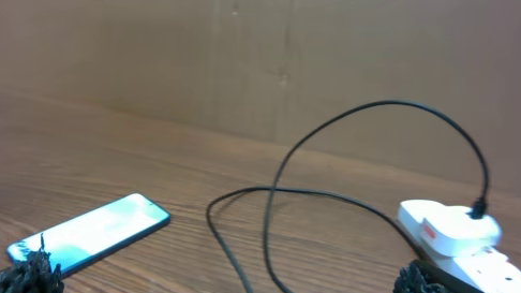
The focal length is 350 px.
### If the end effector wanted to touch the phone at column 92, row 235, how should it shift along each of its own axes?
left by 157 millimeters, then down by 171 millimeters, then forward by 231 millimeters

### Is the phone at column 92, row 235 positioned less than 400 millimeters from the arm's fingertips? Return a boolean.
true

